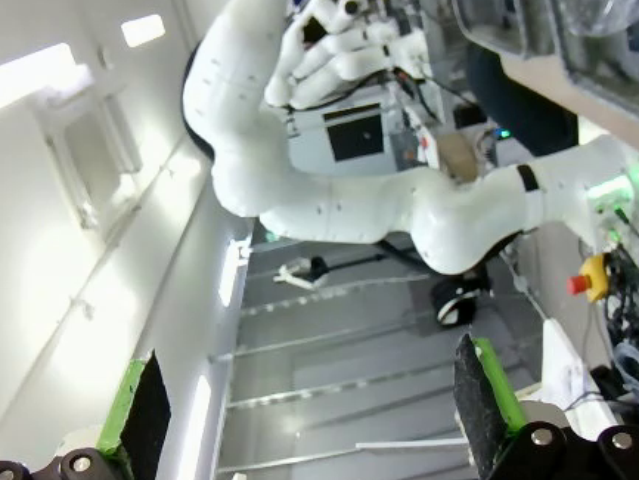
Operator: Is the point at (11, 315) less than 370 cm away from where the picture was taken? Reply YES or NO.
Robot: YES
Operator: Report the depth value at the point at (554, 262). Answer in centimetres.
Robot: 346.6 cm
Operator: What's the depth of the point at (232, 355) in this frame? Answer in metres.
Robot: 4.202 m
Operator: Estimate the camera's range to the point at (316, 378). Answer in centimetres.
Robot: 406.1 cm
